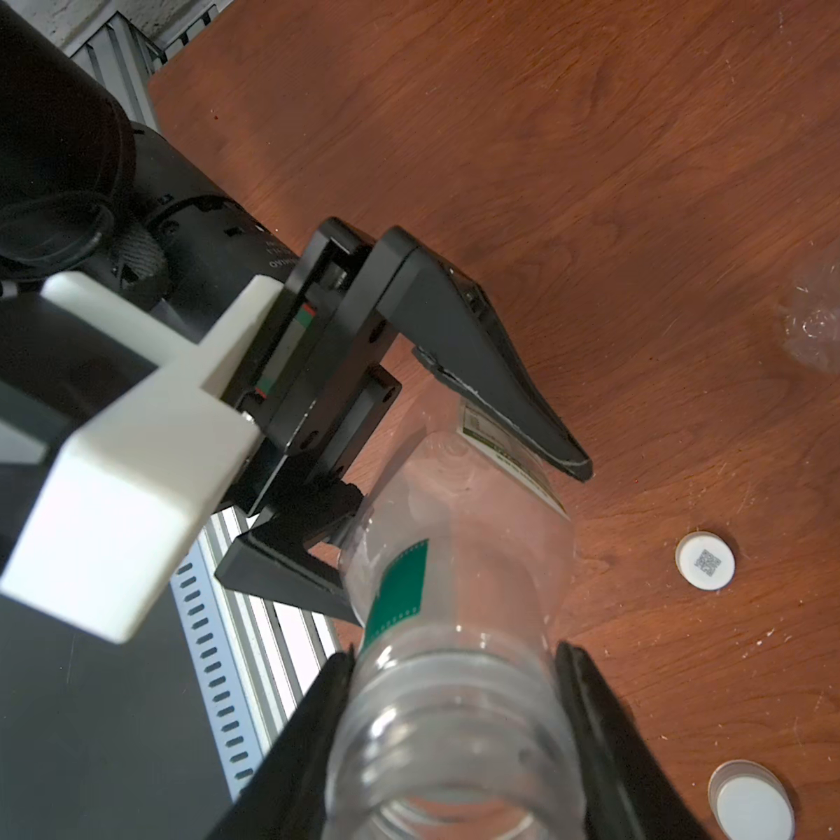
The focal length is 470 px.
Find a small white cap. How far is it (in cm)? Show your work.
Position in the image: (703, 552)
Edge pixels: (683, 575), (727, 545)
Size in the image = √((727 - 683)² + (575 - 545)²) = 53 px
Real size ≈ 3.0 cm
Depth = focal length × real size / size in the image = 470 × 3.0 / 53 = 26.6 cm
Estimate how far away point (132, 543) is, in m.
0.068
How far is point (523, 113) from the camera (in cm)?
33.5
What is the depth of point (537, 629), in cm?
8.7
